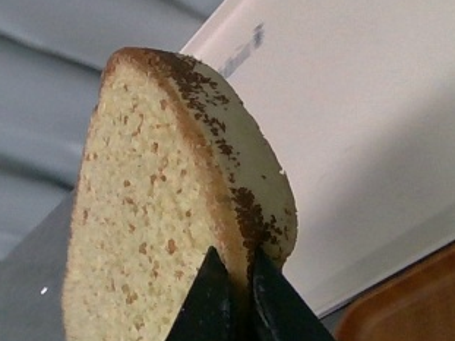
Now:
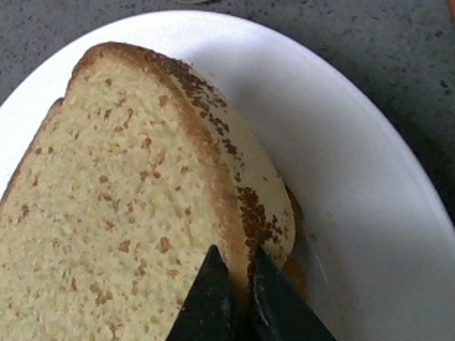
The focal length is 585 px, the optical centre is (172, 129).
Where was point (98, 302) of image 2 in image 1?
moved
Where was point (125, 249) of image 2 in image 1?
moved
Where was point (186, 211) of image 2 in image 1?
moved
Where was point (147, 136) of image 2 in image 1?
moved
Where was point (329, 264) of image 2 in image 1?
out of view
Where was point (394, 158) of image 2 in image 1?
out of view
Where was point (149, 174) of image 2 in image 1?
moved
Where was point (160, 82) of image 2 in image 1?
moved
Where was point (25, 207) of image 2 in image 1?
moved
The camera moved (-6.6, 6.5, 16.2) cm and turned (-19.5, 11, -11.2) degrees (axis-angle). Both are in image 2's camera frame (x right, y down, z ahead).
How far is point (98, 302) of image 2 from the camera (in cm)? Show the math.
Same point in image 1: it moved, so can't triangulate
Depth by eye: about 13.1 cm
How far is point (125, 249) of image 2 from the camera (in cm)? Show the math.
Same point in image 1: it moved, so can't triangulate
Depth by eye: about 12.6 cm
